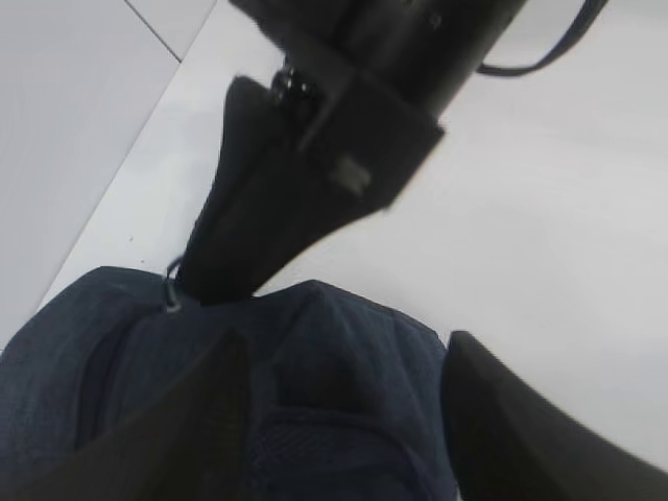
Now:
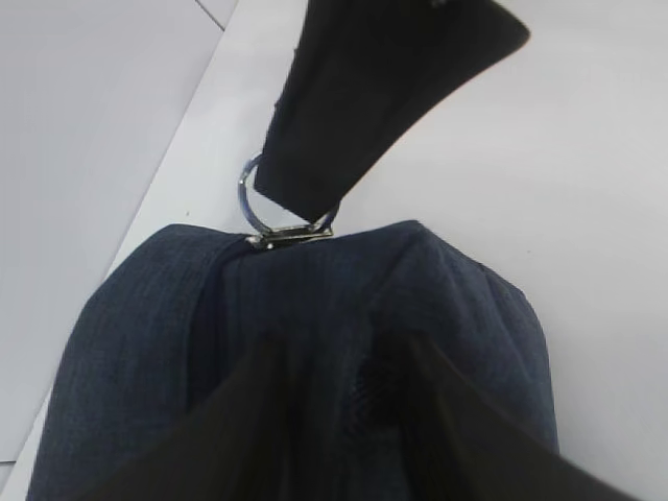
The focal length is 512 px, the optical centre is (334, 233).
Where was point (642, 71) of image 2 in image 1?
[555, 136]
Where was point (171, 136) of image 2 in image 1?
[120, 161]
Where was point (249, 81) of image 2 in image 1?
[202, 114]
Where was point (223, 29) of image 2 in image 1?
[180, 61]
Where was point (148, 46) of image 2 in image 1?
[102, 75]
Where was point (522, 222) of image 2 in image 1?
[445, 267]
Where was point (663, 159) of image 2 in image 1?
[568, 216]
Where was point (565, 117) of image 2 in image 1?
[487, 172]
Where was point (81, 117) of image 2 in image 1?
[29, 141]
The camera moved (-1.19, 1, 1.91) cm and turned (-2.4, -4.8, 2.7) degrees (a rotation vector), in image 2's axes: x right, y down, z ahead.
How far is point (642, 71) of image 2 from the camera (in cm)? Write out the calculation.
Match in image 1: (555, 136)
Lens distortion: small
With the camera's turn undone = (555, 136) rotated by (2.4, 4.8, -2.7) degrees = (605, 97)
Disparity in x = 605 − 642 = -37 px
Pixels from centre = 605 − 334 = 271 px
Depth = (focal length × move right − pixels from centre × move ahead) ÷ disparity = (512 × (-1.19) − 271 × 1.91) ÷ (-37) = (-609.28 − 517.61) ÷ (-37) = -1126.89 ÷ (-37) = 30.5 cm
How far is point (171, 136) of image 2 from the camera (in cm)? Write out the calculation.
Match in image 1: (120, 161)
Lens distortion: small
With the camera's turn undone = (120, 161) rotated by (2.4, 4.8, -2.7) degrees = (164, 151)
Disparity in y = 151 − 136 = 15 px
Pixels from centre = 151 − 233 = -82 px
Depth = (focal length × move down − pixels from centre × move ahead) ÷ disparity = (512 × 1 − (-82) × 1.91) ÷ 15 = (512 − (-156.62)) ÷ 15 = 668.62 ÷ 15 = 44.6 cm
